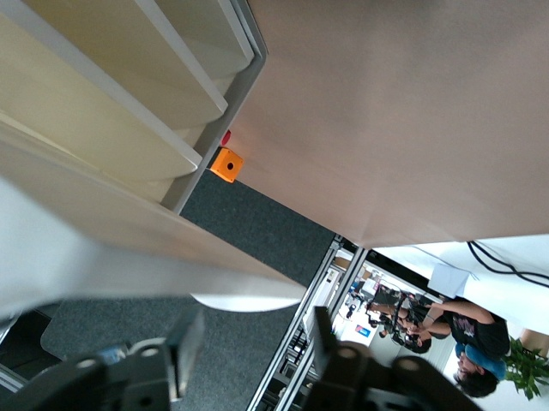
Give me the depth of the spot at 221,294. Measure in centimetres.
Answer:
12.6 cm
Give me the depth of the spot at 165,247. Measure in centimetres.
Answer:
9.9 cm
Give me the depth of the spot at 170,40. Measure in centimetres.
Answer:
27.4 cm
Give me the depth of the spot at 366,235. Measure in centimetres.
Answer:
114.6 cm
Give me the depth of the spot at 46,45. Measure in centimetres.
Answer:
18.8 cm
Give me the depth of the spot at 317,335. Measure in centimetres.
Answer:
13.1 cm
Distance of the spot at 45,81 from the lens? Measure in centimetres.
Answer:
23.4 cm
Using depth, how far is the spot at 45,81 from the spot at 366,235? Measure in centimetres.
Answer:
104.4 cm
